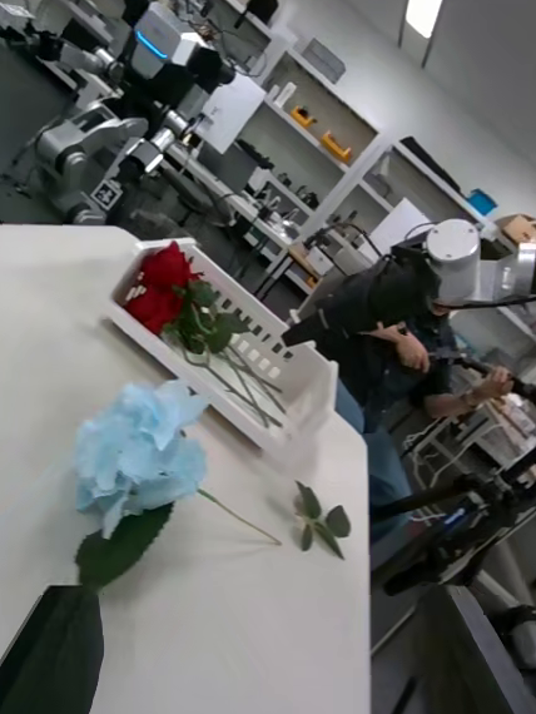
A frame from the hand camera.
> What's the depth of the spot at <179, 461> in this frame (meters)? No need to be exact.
Roughly 0.40m.
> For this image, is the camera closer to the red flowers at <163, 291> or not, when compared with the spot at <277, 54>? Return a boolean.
True
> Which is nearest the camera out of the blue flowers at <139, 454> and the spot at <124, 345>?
The blue flowers at <139, 454>.
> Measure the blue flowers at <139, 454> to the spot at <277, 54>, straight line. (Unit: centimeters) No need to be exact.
Roughly 584cm.
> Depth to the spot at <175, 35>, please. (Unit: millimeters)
Roughly 1892mm.
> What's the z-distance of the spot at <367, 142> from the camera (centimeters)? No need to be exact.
Roughly 540cm.
